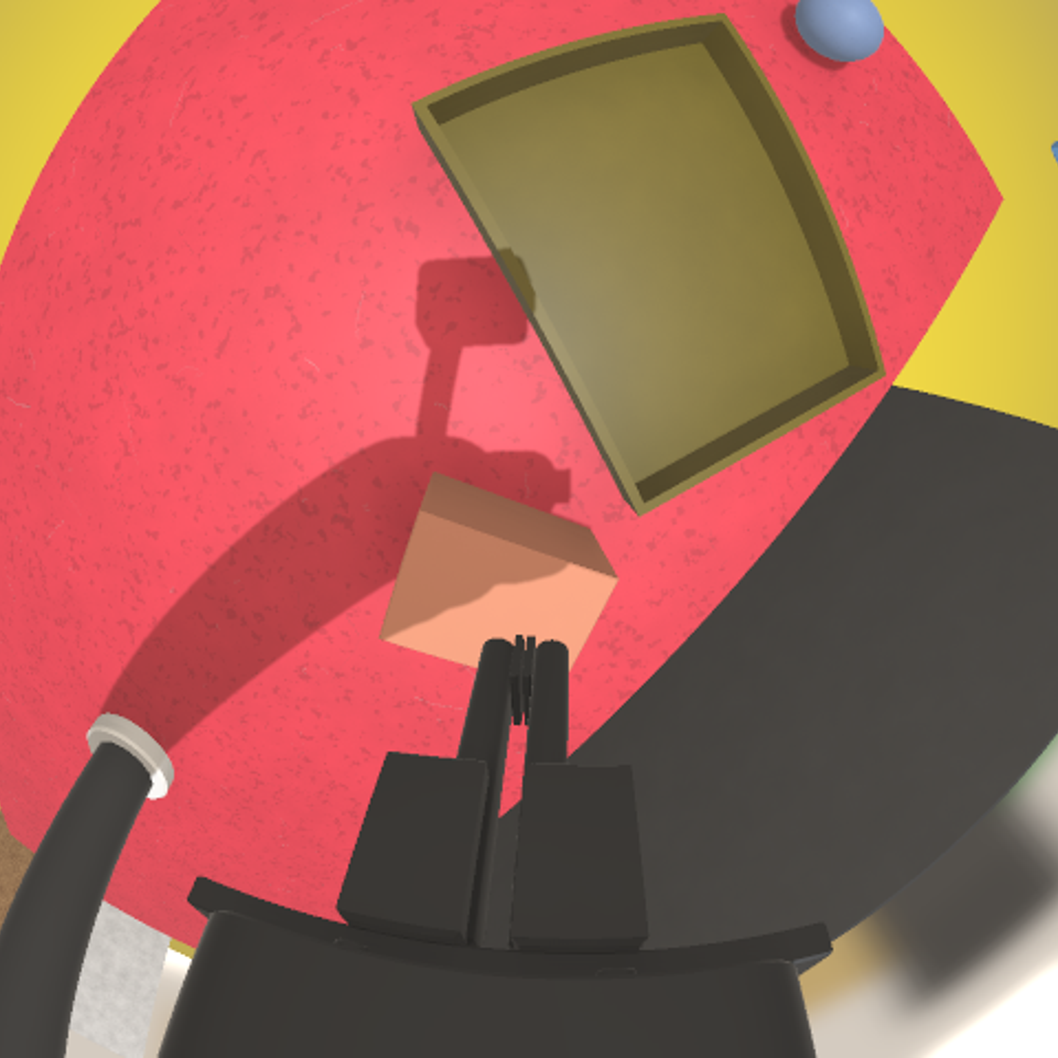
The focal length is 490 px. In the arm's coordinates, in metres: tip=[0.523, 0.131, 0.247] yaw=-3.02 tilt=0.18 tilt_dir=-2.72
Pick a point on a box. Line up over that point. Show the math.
Box: pixel (494, 576)
Going straight down, the gripper lands at: (501, 490)
Error right in the image ~ -0.006 m
Error up in the image ~ -0.019 m
Image right, in the arm's axes = (cos(yaw), sin(yaw)) = (cos(-3.02), sin(-3.02)) = (-0.993, -0.121)
Image up, in the arm's axes = (-sin(yaw), cos(yaw)) = (0.121, -0.993)
Move = error right * image right + error up * image up = -0.006 * (-0.993, -0.121) + (-0.019) * (0.121, -0.993) = (0.004, 0.020) m
New position = tip + move = (0.523, 0.131) + (0.004, 0.020) = (0.527, 0.151) m
Length of the move = sqrt(0.004**2 + 0.020**2) = 0.02040 m
Lined up to begin with (within 0.02 m)? 0.02040 >= 0.02, so no
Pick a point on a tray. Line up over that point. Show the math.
Tray: pixel (662, 243)
Going straight down, the gripper lands at: (501, 490)
Error right in the image ~ 0.081 m
Error up in the image ~ 0.133 m
Image right, in the arm's axes = (cos(yaw), sin(yaw)) = (cos(-3.02), sin(-3.02)) = (-0.993, -0.121)
Image up, in the arm's axes = (-sin(yaw), cos(yaw)) = (0.121, -0.993)
Move = error right * image right + error up * image up = 0.081 * (-0.993, -0.121) + 0.133 * (0.121, -0.993) = (-0.064, -0.142) m
New position = tip + move = (0.523, 0.131) + (-0.064, -0.142) = (0.459, -0.011) m
Length of the move = sqrt((-0.064)**2 + (-0.142)**2) = 0.156 m
Lined up to begin with (within 0.02 m)? 0.156 >= 0.02, so no
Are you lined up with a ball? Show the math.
Ball: pixel (834, 45)
Going straight down, the gripper lands at: (501, 490)
Error right in the image ~ 0.181 m
Error up in the image ~ 0.287 m
Image right, in the arm's axes = (cos(yaw), sin(yaw)) = (cos(-3.02), sin(-3.02)) = (-0.993, -0.121)
Image up, in the arm's axes = (-sin(yaw), cos(yaw)) = (0.121, -0.993)
Move = error right * image right + error up * image up = 0.181 * (-0.993, -0.121) + 0.287 * (0.121, -0.993) = (-0.145, -0.307) m
New position = tip + move = (0.523, 0.131) + (-0.145, -0.307) = (0.378, -0.176) m
Length of the move = sqrt((-0.145)**2 + (-0.307)**2) = 0.340 m
Lined up (within 0.02 m)? 0.340 >= 0.02, so no
